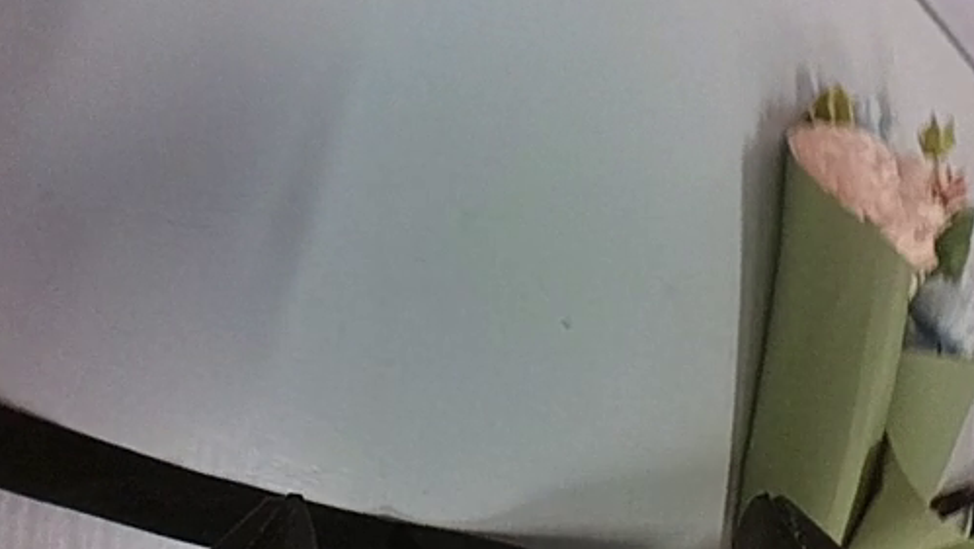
**Question:** Which side of the bouquet near x=842, y=362, left or right as the camera sees it, would you poke so that it slides farther from the ribbon near x=121, y=491?
A) right
B) left
**Answer:** B

**Question:** Looking at this photo's reflection in a mirror, which side of the picture is the bouquet near x=842, y=362 on, left or right?
A) right
B) left
**Answer:** B

**Question:** On which side of the ribbon near x=121, y=491, right or left as the camera sees it, should a brace go so it doesn't tip when the gripper pushes it sideways?
A) left
B) right
**Answer:** A

